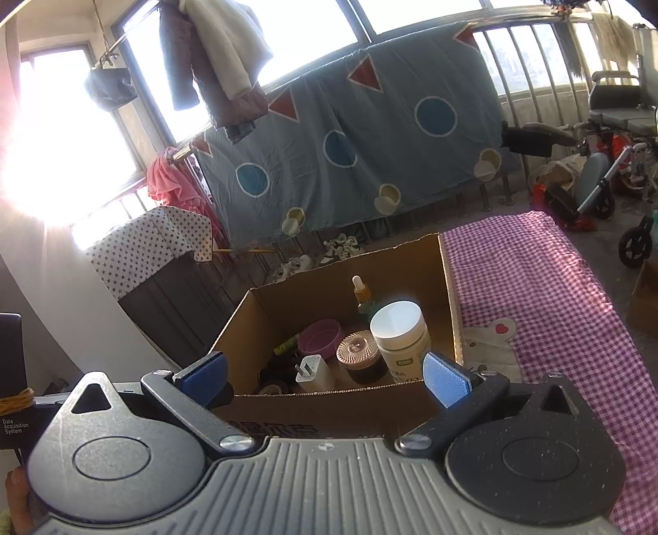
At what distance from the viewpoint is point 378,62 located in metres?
1.145

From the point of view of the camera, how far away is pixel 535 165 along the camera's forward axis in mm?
1256

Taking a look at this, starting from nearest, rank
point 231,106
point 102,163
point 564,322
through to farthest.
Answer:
point 564,322, point 231,106, point 102,163

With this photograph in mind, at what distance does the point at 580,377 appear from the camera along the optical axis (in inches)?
8.48

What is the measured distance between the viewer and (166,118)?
1738mm

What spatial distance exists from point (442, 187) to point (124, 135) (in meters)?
2.058

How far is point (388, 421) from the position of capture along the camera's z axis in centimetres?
23.8

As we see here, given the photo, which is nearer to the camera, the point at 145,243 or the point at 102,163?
the point at 145,243

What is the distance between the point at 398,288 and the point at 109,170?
197.5cm

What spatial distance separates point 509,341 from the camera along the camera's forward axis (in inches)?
11.83

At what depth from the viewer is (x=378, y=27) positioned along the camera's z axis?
3.967 feet

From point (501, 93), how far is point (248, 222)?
1566 millimetres

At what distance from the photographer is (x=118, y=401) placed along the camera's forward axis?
63mm

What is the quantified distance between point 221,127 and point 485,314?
3.621 ft

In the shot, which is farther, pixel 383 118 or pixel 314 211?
pixel 314 211

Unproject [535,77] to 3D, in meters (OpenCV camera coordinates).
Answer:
(1.037, -1.013, 1.000)

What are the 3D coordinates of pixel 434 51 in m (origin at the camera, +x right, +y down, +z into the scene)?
(0.496, -1.053, 1.054)

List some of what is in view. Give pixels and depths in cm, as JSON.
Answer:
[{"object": "white bottle", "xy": [401, 332], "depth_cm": 24.7}, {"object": "gold lid", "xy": [357, 353], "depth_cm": 33.6}, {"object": "pink checked cloth", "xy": [534, 289], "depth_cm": 33.6}, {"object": "open cardboard box", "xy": [312, 301], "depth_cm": 44.5}]
